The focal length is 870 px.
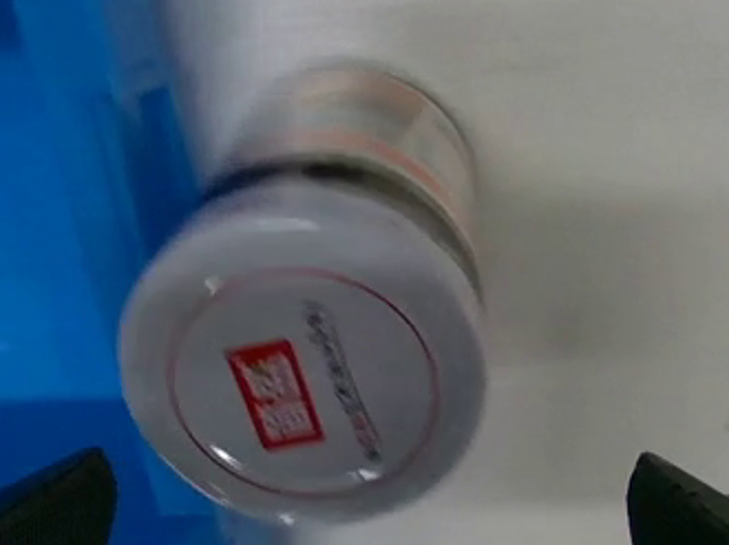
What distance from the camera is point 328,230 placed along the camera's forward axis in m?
0.129

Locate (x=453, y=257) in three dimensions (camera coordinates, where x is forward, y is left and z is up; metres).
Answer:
(0.144, -0.015, 0.002)

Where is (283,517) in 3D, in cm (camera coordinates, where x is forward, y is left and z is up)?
(15.2, 1.4, -4.4)

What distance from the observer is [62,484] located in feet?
0.419

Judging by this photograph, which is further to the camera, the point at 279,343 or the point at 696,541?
the point at 279,343

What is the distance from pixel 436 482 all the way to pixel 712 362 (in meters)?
0.129

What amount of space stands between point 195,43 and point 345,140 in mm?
72

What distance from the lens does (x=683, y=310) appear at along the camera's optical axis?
234mm

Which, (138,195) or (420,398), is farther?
(138,195)

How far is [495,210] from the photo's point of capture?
227mm

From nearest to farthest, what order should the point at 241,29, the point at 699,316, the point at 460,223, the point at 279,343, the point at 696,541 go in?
the point at 696,541 < the point at 279,343 < the point at 460,223 < the point at 241,29 < the point at 699,316

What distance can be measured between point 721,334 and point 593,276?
4.1cm

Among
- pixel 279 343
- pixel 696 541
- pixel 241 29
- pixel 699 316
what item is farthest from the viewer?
pixel 699 316

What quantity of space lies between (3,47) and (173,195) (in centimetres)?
6.0

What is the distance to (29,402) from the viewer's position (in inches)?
10.22

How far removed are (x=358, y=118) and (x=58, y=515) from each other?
0.310 ft

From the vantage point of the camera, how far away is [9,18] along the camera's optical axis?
0.212 meters

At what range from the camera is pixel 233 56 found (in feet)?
0.706

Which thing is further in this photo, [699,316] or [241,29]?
[699,316]

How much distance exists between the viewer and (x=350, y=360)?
13.6cm

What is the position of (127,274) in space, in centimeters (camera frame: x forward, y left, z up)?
(18.1, 4.9, -0.1)

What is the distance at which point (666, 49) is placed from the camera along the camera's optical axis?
20.6 cm

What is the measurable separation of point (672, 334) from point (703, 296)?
1.3 centimetres
